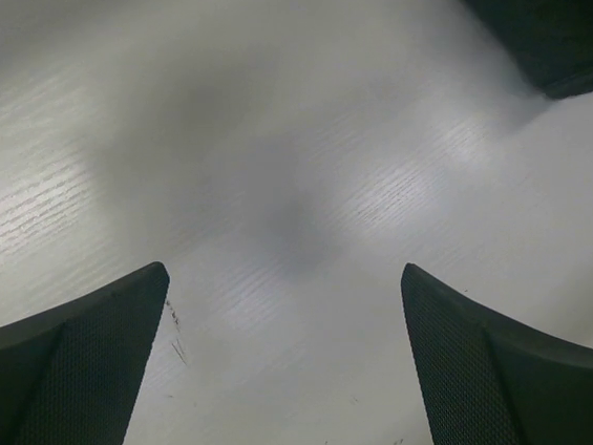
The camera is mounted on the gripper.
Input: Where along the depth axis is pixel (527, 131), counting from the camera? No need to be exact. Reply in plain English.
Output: Somewhere near 0.31 m.
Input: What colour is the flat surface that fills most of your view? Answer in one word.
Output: Grey
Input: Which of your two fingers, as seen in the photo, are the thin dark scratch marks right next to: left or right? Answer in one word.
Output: Left
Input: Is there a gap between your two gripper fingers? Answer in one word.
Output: Yes
